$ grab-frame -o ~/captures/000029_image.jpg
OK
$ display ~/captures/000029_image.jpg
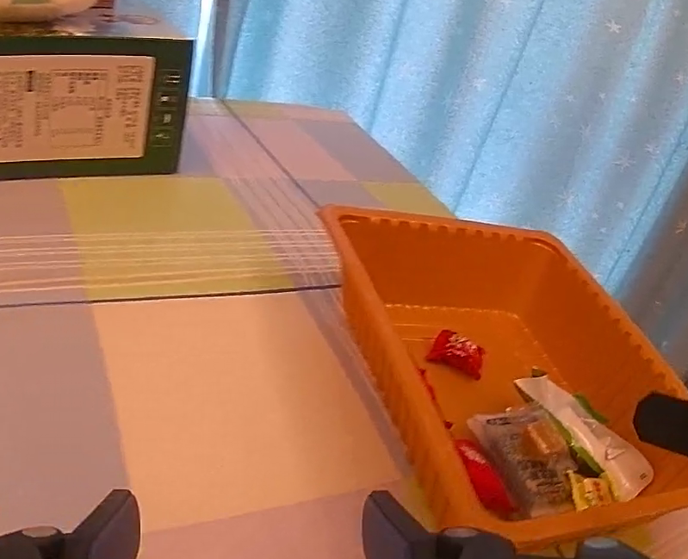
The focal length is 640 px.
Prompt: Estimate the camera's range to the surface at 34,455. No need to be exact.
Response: Roughly 28 cm.

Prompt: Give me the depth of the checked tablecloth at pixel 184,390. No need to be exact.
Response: It's roughly 36 cm from the lens.

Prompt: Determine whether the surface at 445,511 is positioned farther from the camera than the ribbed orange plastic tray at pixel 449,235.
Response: No

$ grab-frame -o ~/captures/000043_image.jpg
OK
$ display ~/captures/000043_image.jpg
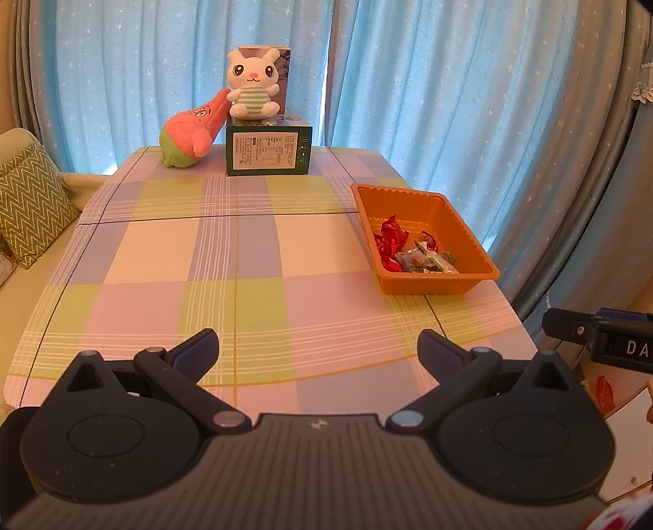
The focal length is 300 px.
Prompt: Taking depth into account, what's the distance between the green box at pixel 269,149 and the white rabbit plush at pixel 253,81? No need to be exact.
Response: The distance is about 17 cm.

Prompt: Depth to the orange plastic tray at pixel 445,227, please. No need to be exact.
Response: Estimated at 59 cm.

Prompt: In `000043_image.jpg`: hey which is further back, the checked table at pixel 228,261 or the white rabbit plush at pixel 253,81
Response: The farther one is the white rabbit plush.

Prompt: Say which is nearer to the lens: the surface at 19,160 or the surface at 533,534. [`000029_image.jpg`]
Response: It looks like the surface at 533,534 is nearer.

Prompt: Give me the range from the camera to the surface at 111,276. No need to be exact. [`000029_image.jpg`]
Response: Around 42 cm.

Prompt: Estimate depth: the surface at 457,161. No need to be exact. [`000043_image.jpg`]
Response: I'd say 103 cm.

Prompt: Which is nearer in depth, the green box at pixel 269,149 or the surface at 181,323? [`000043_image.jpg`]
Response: That would be the surface at 181,323.

